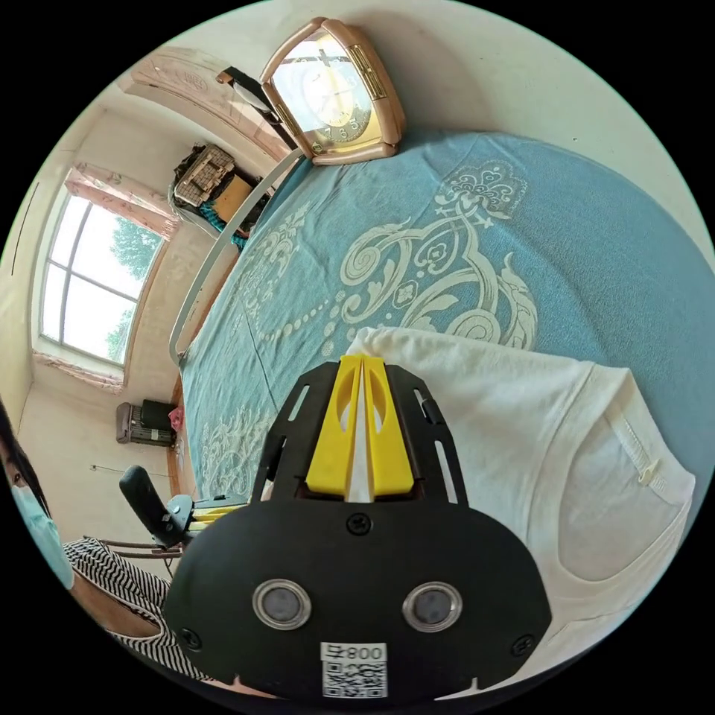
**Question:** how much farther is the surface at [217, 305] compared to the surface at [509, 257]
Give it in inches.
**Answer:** 18.6 inches

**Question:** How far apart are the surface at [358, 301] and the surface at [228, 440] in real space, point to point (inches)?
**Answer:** 15.5 inches

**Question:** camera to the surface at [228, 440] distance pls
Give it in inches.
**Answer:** 14.9 inches

